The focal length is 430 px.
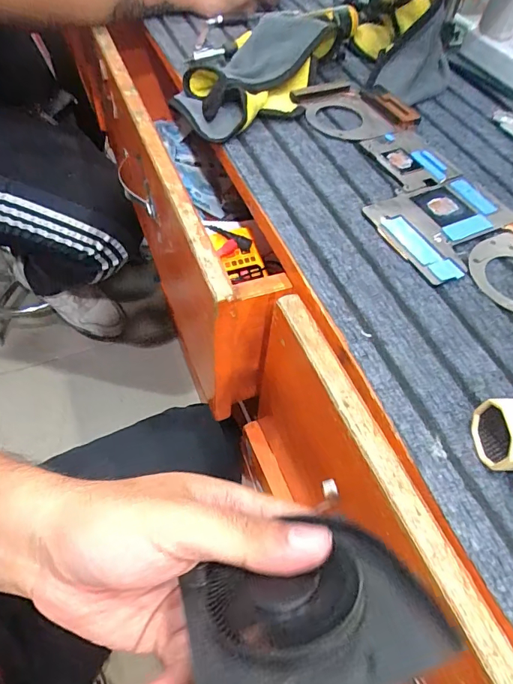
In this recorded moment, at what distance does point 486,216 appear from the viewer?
0.367 m

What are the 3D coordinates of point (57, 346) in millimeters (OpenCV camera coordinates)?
(-544, 11, 1175)

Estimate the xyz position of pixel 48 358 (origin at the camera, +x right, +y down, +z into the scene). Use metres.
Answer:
(-0.555, 0.045, 1.148)

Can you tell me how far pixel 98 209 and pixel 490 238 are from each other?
55.0 cm

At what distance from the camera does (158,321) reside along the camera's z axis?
3.869ft

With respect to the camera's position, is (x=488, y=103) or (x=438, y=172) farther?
(x=488, y=103)

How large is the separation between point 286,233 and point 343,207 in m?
0.063

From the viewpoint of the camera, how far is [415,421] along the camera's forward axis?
0.258 m

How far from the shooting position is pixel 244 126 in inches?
16.29

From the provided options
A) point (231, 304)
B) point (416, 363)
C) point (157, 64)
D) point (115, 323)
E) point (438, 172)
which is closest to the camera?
point (416, 363)

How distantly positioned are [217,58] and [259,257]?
0.247 m

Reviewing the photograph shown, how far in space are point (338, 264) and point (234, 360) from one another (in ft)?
0.433

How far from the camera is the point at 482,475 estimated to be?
0.794 ft

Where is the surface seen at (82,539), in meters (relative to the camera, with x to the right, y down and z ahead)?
(-0.070, 0.079, 0.172)

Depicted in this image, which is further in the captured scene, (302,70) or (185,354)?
(185,354)

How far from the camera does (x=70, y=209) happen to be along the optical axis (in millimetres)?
667

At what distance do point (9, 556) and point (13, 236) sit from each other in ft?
2.140

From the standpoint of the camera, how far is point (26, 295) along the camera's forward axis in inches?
50.06

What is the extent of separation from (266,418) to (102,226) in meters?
0.421

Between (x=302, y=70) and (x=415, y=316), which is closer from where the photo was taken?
(x=415, y=316)

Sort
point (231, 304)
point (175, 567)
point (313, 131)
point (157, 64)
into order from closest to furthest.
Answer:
point (175, 567), point (231, 304), point (313, 131), point (157, 64)

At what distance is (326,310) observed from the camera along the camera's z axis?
1.000ft

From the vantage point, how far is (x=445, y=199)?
0.376 metres
